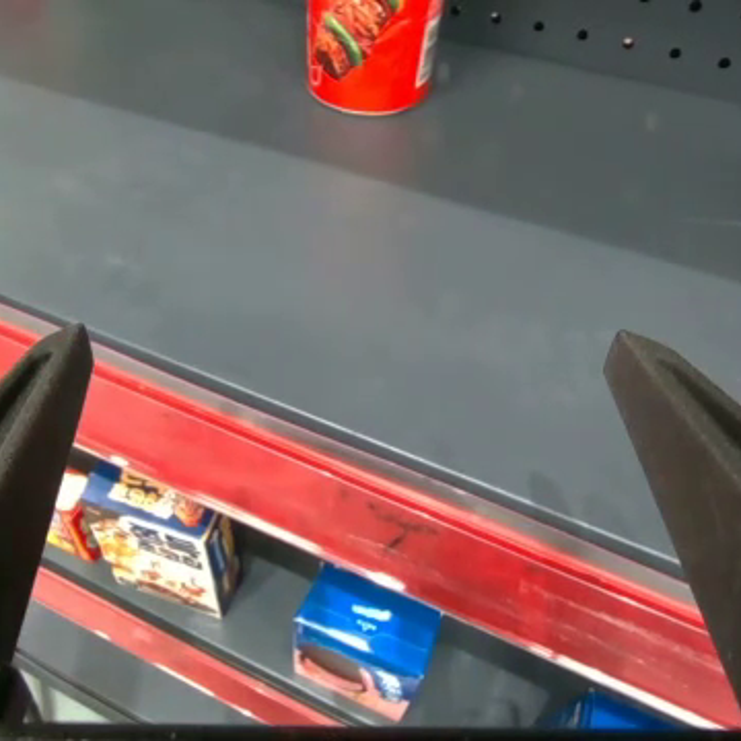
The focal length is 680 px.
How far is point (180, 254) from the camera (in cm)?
30.7
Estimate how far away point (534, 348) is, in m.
0.283
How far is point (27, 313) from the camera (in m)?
0.285
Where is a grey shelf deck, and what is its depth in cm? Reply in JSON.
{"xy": [387, 270], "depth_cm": 30.7}
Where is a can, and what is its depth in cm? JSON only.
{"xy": [371, 44], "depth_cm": 34.4}
